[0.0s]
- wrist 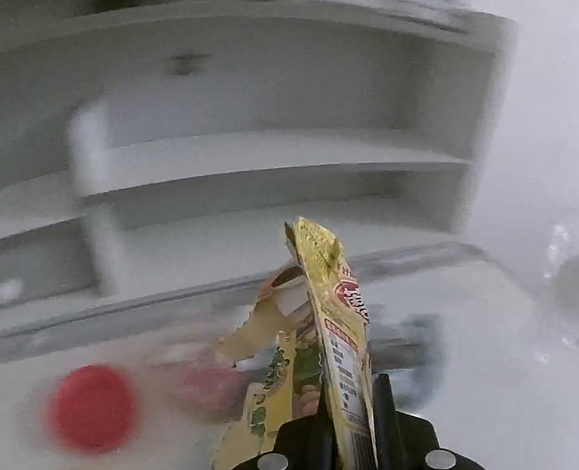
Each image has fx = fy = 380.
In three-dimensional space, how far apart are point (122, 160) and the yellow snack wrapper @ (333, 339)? 39.3 cm
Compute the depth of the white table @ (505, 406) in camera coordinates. 29.4 cm
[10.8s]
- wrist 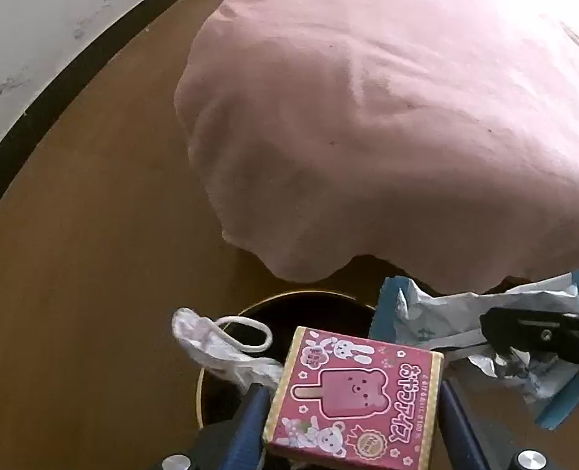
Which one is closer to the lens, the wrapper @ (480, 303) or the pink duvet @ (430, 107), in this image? The wrapper
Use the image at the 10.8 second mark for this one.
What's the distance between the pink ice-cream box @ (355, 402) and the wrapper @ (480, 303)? 8.1 cm
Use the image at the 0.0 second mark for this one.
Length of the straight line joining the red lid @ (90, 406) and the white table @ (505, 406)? 38.4 cm
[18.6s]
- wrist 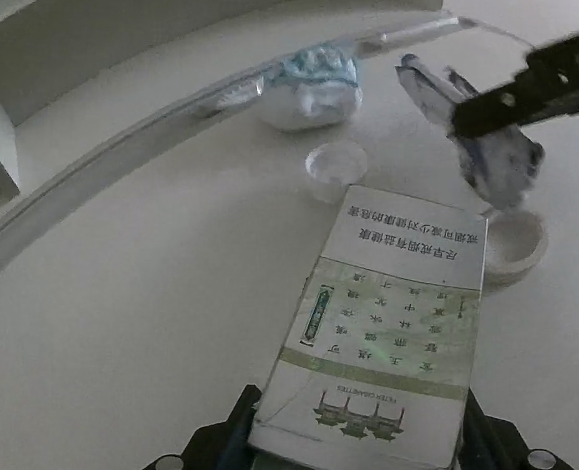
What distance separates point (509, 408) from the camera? 12.5 cm
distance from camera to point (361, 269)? 11.8 cm
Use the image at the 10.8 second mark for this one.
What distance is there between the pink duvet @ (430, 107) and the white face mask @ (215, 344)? 28.4 cm
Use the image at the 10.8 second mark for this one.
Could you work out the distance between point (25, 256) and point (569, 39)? 138.5 cm
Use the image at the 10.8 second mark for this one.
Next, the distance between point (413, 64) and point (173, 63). 79.7 cm
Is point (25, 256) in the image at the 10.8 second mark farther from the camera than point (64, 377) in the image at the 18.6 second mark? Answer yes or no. Yes
